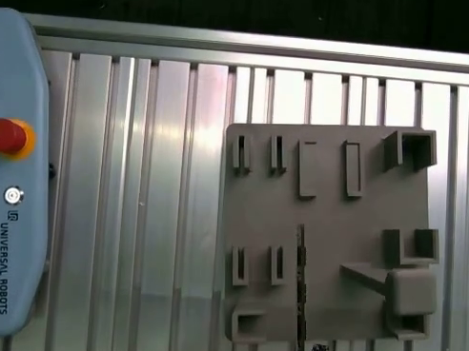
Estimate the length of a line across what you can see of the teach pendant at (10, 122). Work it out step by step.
Actual span ≈ 29.0 cm
Edges: (10, 9), (10, 334)
Apparent span = 334 − 9 = 325 px
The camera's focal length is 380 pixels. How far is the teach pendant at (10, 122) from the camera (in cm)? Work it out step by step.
Distance from the camera = focal length × actual span / apparent span = 380 × 29.0 / 325 = 33.9 cm
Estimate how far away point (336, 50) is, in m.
0.393
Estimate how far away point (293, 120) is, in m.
0.389
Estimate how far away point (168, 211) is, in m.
0.377
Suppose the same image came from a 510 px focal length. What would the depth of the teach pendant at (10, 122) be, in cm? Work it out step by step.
Distance from the camera = focal length × actual span / apparent span = 510 × 29.0 / 325 = 45.5 cm
